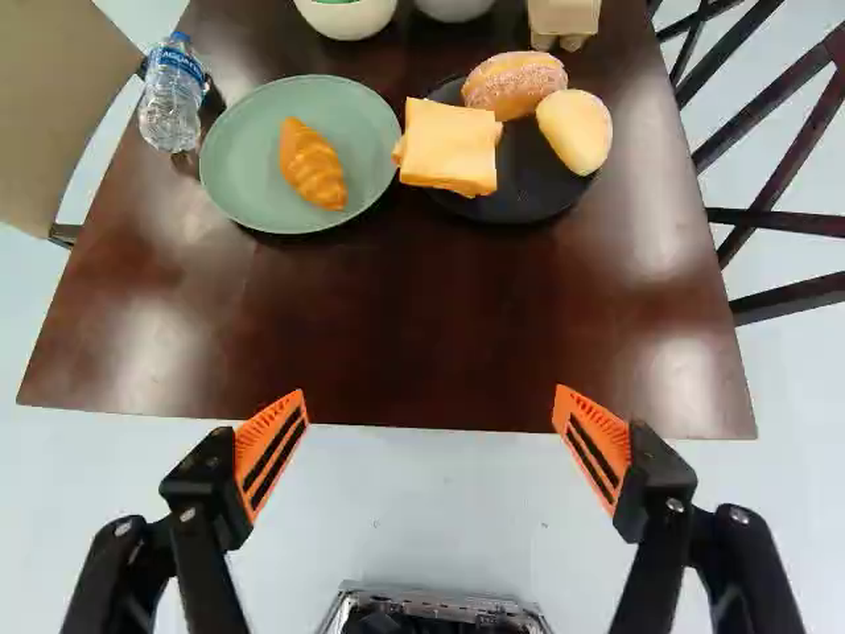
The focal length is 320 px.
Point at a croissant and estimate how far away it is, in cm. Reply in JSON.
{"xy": [309, 164], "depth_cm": 36.3}
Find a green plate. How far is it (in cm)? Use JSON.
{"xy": [242, 178], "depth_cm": 40.1}
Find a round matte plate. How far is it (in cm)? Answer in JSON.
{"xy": [538, 188], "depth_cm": 39.3}
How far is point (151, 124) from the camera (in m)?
0.37
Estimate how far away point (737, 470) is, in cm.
95.4
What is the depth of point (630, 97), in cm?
44.7
